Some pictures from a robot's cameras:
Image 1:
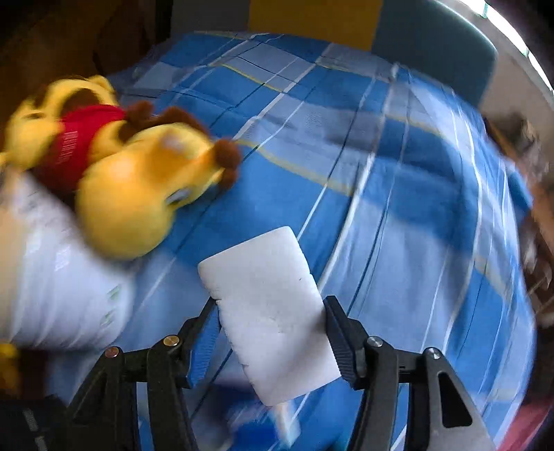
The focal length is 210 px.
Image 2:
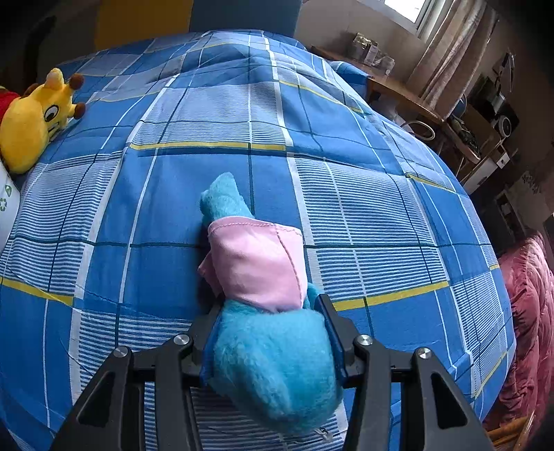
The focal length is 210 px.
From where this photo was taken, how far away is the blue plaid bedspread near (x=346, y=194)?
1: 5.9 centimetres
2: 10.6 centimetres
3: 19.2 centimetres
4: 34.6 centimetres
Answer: 3
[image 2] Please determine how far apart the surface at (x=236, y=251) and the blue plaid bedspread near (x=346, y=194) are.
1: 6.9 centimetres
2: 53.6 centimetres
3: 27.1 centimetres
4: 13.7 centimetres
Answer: 4
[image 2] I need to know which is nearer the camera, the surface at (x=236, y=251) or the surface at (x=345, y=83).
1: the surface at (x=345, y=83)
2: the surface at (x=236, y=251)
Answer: 2
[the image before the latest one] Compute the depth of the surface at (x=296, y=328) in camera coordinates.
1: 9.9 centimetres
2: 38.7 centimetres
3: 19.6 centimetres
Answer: 1
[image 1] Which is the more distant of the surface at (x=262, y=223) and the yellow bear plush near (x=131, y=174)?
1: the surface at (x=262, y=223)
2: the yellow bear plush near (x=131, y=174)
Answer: 1
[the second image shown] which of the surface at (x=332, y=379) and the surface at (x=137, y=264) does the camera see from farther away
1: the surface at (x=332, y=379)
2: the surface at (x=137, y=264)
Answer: 2
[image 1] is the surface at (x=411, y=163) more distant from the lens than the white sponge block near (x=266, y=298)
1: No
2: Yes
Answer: 2
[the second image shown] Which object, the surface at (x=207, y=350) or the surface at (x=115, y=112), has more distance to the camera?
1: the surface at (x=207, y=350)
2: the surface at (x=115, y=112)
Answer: 2
